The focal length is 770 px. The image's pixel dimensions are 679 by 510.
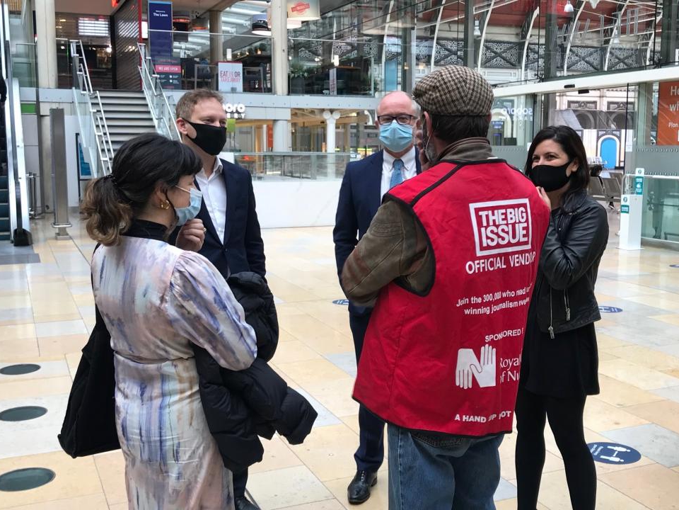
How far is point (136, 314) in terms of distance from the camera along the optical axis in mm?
1954

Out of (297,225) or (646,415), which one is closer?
(646,415)

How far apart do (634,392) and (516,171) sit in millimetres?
3512

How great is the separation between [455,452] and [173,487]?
0.75m

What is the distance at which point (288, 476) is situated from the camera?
3.78 metres

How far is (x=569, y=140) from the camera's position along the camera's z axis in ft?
9.36

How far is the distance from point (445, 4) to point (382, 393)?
2134cm

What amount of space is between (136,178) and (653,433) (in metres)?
3.50

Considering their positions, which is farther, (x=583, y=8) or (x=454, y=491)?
(x=583, y=8)

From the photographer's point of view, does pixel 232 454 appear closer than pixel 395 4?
Yes

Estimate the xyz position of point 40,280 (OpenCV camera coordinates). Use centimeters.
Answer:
(-362, 30, 944)

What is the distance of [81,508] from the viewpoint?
11.4ft

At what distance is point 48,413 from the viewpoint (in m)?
4.75

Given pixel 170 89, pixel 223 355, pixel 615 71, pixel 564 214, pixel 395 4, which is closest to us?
pixel 223 355

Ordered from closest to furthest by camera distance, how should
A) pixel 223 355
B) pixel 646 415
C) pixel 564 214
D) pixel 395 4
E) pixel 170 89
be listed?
pixel 223 355, pixel 564 214, pixel 646 415, pixel 170 89, pixel 395 4

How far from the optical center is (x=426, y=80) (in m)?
2.02

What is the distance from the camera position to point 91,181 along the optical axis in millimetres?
2015

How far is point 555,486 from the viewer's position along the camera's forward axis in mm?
3632

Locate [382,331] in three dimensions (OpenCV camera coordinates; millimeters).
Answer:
(112, 198, 1994)

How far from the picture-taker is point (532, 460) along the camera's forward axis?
290cm

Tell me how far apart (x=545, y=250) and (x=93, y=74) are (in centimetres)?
2348

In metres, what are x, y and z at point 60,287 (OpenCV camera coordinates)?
(-3.21, 0.37, 8.95)

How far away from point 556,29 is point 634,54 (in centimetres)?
320
